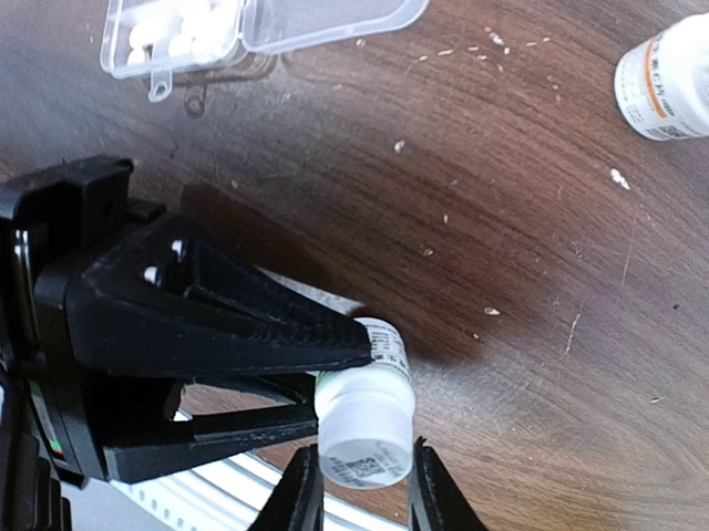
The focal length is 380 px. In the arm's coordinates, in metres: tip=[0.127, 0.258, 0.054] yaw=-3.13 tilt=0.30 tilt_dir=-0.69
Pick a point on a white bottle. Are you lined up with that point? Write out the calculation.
White bottle: pixel (366, 404)
Going straight down, the gripper lands at: (365, 464)
Gap right in the image ≈ 0.000 m
Gap up in the image ≈ 0.019 m
Image right, in the arm's axes = (cos(yaw), sin(yaw)) = (cos(-3.13), sin(-3.13)) = (-1.000, -0.012)
Image up, in the arm's axes = (-sin(yaw), cos(yaw)) = (0.012, -1.000)
Move = gap right × image right + gap up × image up = 0.000 × (-1.000, -0.012) + 0.019 × (0.012, -1.000) = (0.000, -0.019) m
Target = tip + move = (0.127, 0.258) + (0.000, -0.019) = (0.127, 0.239) m
Distance to move = √(0.000² + (-0.019)²) = 0.019 m
Lined up (within 0.02 m)? 0.019 < 0.02, so yes
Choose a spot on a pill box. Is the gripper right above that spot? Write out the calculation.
Pill box: pixel (156, 39)
Going straight down, the gripper lands at: (365, 464)
Gap right in the image ≈ -0.093 m
Gap up in the image ≈ 0.139 m
Image right, in the arm's axes = (cos(yaw), sin(yaw)) = (cos(-3.13), sin(-3.13)) = (-1.000, -0.012)
Image up, in the arm's axes = (-sin(yaw), cos(yaw)) = (0.012, -1.000)
Move = gap right × image right + gap up × image up = -0.093 × (-1.000, -0.012) + 0.139 × (0.012, -1.000) = (0.095, -0.138) m
Target = tip + move = (0.127, 0.258) + (0.095, -0.138) = (0.222, 0.120) m
Distance to move = √(0.095² + (-0.138)²) = 0.168 m
Lined up (within 0.02 m)? 0.168 ≥ 0.02, so no
